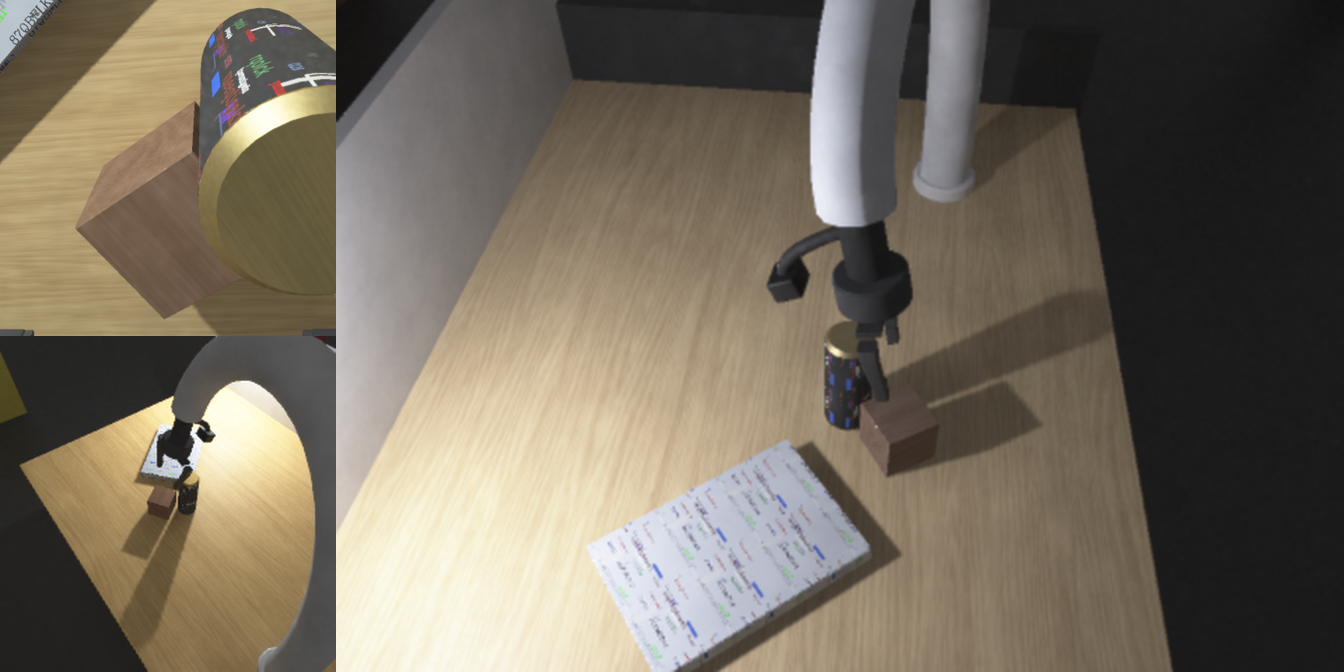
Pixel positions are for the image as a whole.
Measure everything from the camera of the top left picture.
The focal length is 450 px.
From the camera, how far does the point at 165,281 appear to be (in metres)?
0.199

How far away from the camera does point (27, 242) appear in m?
0.273

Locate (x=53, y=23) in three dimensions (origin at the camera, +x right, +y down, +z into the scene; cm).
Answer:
(-5.5, -6.9, 21.4)

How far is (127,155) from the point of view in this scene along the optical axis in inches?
8.96

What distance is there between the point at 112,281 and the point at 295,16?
18.6 cm

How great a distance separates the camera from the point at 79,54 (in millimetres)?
219

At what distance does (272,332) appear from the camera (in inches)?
11.47

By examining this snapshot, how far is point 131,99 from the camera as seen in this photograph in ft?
0.747

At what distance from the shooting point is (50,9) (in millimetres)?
210

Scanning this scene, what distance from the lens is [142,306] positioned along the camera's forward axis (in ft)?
0.949

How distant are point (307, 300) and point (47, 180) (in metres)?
0.172

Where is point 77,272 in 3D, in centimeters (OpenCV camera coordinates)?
(-5.7, 6.5, 28.1)
